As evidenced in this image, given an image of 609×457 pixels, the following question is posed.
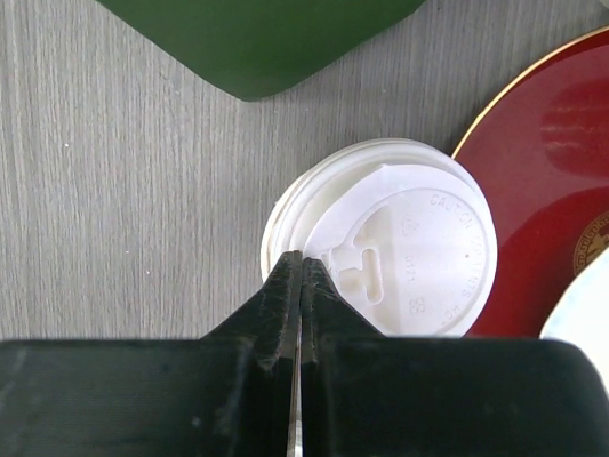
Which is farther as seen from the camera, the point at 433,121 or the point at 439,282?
the point at 433,121

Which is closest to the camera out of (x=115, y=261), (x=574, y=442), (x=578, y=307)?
(x=574, y=442)

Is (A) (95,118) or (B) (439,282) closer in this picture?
(B) (439,282)

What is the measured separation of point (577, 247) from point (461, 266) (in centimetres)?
20.0

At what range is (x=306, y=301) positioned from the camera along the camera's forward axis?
103mm

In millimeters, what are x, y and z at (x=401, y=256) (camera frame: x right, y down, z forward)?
(31, 9, 143)

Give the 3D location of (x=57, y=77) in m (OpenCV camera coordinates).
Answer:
(-0.147, -0.091, 0.264)

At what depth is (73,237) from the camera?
0.286 m

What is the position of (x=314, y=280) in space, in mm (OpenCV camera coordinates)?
(3, 13, 117)

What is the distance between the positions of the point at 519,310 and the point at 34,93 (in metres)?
0.342

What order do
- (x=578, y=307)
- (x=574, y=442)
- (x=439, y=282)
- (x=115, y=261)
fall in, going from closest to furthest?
(x=574, y=442), (x=439, y=282), (x=578, y=307), (x=115, y=261)

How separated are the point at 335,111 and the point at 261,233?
9.1cm

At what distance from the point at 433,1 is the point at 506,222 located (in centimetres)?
14.7

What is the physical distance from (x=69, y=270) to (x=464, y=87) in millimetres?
279

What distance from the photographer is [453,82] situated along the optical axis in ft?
0.904

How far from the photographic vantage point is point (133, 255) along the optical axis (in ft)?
0.954

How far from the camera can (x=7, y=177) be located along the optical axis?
0.905 ft

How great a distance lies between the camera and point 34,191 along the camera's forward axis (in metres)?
0.279

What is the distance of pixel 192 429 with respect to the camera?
1.23 inches

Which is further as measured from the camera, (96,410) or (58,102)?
(58,102)

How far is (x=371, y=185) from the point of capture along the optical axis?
13.7 centimetres

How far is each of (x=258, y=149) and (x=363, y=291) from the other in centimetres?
16.0

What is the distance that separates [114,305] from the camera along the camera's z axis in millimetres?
298
